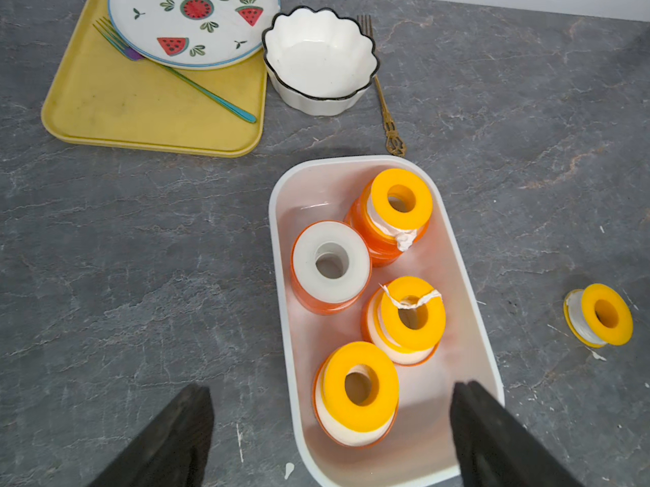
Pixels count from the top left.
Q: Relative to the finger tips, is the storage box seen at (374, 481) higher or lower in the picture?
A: Lower.
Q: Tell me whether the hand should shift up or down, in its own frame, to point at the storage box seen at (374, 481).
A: Down.
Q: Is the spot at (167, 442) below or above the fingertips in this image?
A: Below.
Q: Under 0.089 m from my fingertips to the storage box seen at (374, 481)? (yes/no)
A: No.
